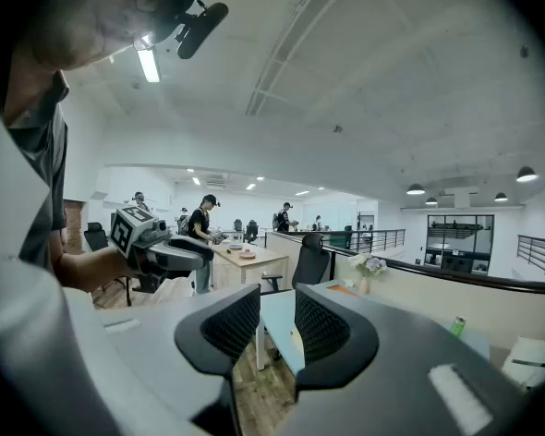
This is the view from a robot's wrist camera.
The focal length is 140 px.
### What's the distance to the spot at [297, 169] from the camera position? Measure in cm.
289.7 cm

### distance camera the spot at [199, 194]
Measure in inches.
214.5 in

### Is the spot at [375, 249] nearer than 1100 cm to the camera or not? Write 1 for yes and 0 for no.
1

